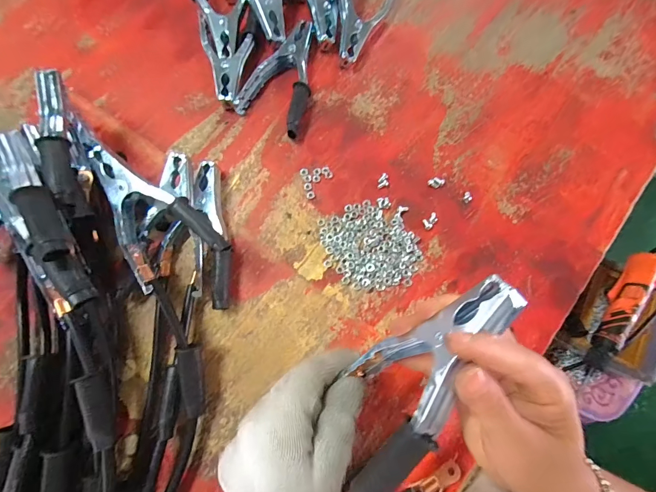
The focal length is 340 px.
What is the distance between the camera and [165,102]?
400 millimetres

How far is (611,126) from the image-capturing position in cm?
39.0

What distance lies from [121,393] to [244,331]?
12.6cm

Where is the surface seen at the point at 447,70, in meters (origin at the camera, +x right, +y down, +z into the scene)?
(0.145, -0.213, 0.407)

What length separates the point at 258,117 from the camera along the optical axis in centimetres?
39.2

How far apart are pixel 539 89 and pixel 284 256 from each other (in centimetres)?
36.1

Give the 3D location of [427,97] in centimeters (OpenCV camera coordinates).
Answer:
(11.8, -17.6, 39.9)

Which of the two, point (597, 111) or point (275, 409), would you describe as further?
point (597, 111)

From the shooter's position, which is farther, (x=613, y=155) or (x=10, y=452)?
(x=613, y=155)

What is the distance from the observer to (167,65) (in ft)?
1.357

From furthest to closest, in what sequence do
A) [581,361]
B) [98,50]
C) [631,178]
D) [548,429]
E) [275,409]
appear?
1. [581,361]
2. [98,50]
3. [631,178]
4. [275,409]
5. [548,429]

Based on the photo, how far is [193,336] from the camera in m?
0.326

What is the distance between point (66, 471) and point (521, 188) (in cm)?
50.6

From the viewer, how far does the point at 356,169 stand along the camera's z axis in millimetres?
371

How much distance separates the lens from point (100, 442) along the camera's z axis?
267 millimetres

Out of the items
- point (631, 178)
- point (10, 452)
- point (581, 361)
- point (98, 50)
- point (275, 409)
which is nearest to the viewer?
point (275, 409)

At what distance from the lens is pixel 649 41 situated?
42.1 centimetres

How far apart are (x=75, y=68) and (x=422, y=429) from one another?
53.4 cm

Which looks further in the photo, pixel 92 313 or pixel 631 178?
pixel 631 178

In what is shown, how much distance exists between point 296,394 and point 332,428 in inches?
1.23

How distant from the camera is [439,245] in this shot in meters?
0.351

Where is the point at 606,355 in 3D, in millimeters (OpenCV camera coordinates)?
(453, 179, 546)

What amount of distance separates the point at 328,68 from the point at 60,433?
45.4cm
